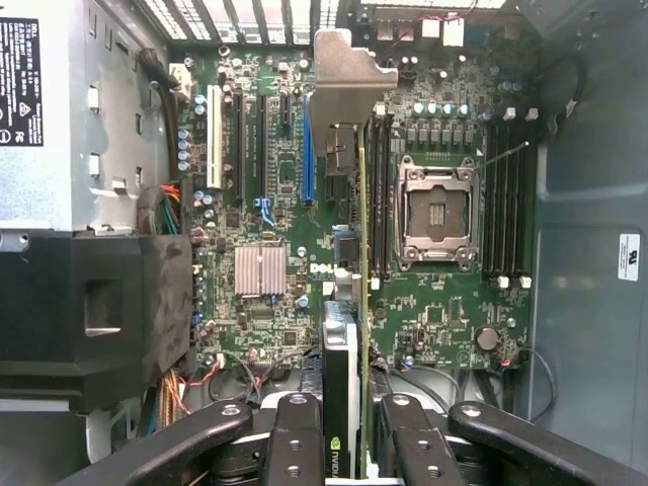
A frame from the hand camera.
Depth to the green motherboard seen at <263, 203>, please. Report lengths in centimeters.
=> The green motherboard seen at <263, 203> sits 34.0 centimetres from the camera.
Depth to the square processor socket seen at <438, 213>, please. Report lengths in centimeters.
=> Relative to the camera, the square processor socket seen at <438, 213> sits at a depth of 35.8 centimetres.
How far does the surface at <466, 215> lie from the point of view of this shot? Report lengths in centimeters.
=> The depth at the surface at <466, 215> is 35.9 centimetres.
How far away does the surface at <639, 171> sit from the point where this was shot? Report lengths in centimeters.
=> The estimated depth of the surface at <639, 171> from the camera is 24.8 centimetres.
Between the green motherboard seen at <263, 203> and the surface at <211, 276>, how far is it? Report lengths in centimeters.
=> The green motherboard seen at <263, 203> lies at a distance from the surface at <211, 276> of about 8.3 centimetres.
Guess how far the surface at <545, 157> is from the lens. Report lengths in centimeters.
=> From the lens, the surface at <545, 157> is about 35.2 centimetres away.
